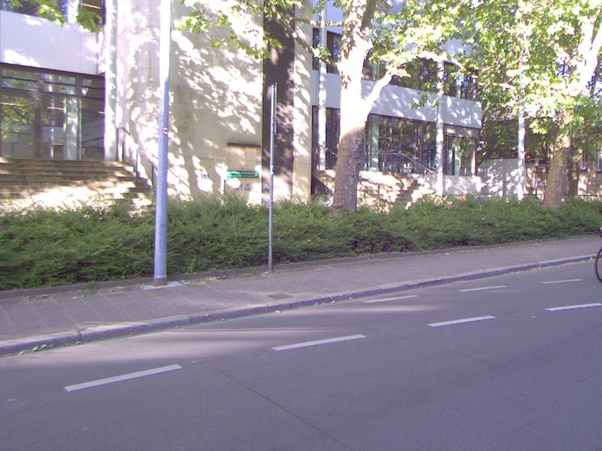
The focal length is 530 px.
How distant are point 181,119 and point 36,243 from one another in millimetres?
9543

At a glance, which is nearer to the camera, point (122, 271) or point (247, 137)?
point (122, 271)

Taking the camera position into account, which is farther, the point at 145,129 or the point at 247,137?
the point at 247,137

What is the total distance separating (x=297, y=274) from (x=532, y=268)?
522 centimetres

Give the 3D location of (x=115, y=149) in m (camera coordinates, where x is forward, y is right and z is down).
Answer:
(16.73, -5.74, -2.29)

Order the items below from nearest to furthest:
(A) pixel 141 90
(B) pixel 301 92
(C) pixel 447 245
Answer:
1. (C) pixel 447 245
2. (A) pixel 141 90
3. (B) pixel 301 92

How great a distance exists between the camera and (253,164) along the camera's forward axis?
60.5ft

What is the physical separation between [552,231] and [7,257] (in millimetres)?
13941

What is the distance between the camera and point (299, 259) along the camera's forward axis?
1001 cm

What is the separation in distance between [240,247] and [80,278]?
2.57 m

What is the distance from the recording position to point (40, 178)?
1455 centimetres

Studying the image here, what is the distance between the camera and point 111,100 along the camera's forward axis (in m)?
16.5

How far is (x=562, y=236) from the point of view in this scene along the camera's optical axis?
15525 millimetres

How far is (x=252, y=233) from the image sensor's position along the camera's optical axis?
9759 mm

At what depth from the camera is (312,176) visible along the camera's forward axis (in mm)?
21121

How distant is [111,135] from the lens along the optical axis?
16597 millimetres

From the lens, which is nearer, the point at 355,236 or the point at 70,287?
the point at 70,287

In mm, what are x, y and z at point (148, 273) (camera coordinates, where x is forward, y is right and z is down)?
(8425, -2340, 709)

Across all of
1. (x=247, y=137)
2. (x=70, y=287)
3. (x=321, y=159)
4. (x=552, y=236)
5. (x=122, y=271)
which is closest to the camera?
(x=70, y=287)

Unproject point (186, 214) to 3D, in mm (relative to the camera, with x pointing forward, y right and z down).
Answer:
(10116, -2141, -206)

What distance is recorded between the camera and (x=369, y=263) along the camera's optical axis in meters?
10.4

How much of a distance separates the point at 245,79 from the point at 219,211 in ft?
29.5

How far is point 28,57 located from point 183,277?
552 inches
